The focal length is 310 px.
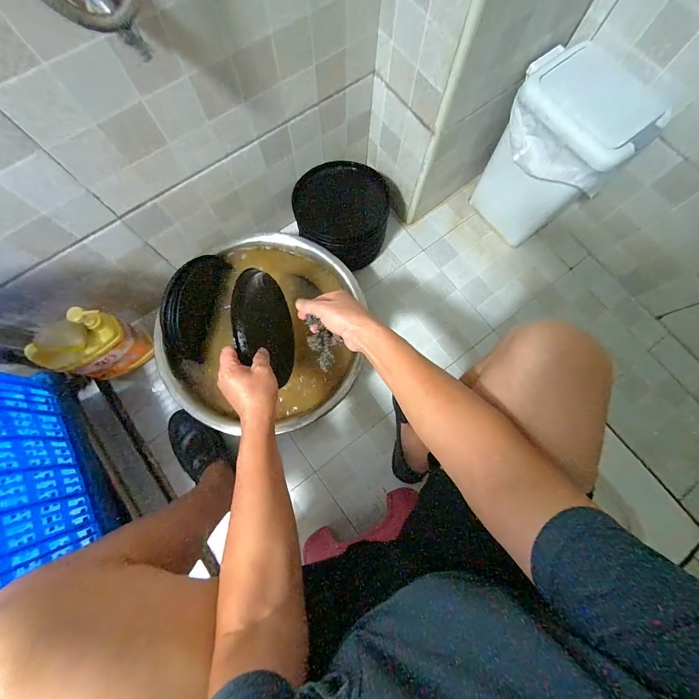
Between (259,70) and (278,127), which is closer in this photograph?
(259,70)

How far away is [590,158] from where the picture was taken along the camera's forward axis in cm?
59.3

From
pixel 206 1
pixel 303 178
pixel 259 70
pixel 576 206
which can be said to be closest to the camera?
pixel 206 1

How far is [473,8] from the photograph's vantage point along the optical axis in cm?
44.5

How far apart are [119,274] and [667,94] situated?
113.1cm

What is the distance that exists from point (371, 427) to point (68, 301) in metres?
0.70

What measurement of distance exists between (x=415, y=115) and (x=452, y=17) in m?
0.17

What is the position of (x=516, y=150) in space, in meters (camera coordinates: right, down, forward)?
(0.373, -0.445, 0.691)

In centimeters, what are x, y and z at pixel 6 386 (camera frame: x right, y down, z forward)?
(-56.5, 6.1, 51.0)

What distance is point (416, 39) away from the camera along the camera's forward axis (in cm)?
53.5

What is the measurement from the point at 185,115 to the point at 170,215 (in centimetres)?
19.6

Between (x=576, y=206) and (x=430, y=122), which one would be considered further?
(x=576, y=206)

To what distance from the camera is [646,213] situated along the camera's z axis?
2.469 feet

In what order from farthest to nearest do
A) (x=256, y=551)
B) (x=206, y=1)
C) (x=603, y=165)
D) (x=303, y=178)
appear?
(x=303, y=178)
(x=603, y=165)
(x=206, y=1)
(x=256, y=551)

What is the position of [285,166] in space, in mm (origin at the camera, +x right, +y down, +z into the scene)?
(-145, -415, 703)

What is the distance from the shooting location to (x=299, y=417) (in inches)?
26.11

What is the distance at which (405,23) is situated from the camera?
0.54 m

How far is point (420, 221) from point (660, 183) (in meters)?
0.54

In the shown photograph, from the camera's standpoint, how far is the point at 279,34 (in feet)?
1.62

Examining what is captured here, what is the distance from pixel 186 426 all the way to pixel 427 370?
608mm

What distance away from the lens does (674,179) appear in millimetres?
672

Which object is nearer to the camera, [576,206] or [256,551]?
[256,551]

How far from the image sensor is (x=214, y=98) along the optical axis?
0.49 meters
